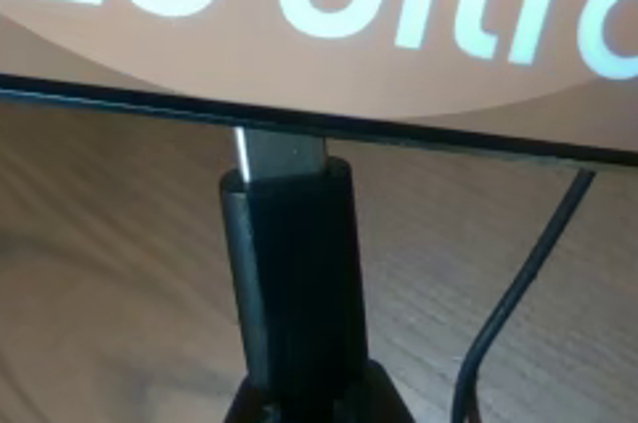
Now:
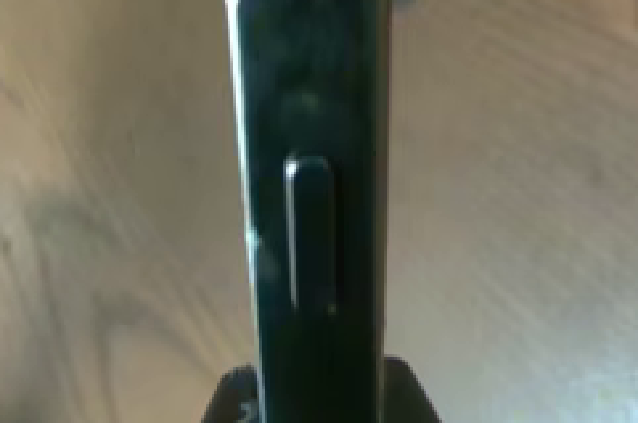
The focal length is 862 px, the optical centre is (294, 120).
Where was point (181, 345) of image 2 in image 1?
[76, 258]
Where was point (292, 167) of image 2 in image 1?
moved
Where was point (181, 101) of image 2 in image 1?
hidden
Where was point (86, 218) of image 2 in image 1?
out of view
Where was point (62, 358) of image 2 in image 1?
out of view
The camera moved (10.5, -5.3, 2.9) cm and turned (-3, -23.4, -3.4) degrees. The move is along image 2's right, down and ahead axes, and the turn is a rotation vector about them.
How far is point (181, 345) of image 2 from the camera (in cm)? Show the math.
Match in image 1: (76, 258)
Lens distortion: small
Corrected for the turn = (76, 258) rotated by (3, 23.4, 3.4) degrees = (428, 207)
Parallax in x = 428 − 181 = 247 px
Pixels from centre = 428 − 294 = 134 px
Depth = (focal length × move right − pixels from centre × move ahead) / parallax = (862 × 10.5 − 134 × 2.9) / 247 = (9051 − 388.6) / 247 = 8662.4 / 247 = 35.1 cm
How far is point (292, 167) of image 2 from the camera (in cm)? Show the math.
Match in image 1: it moved, so can't triangulate
Depth ≈ 6.1 cm
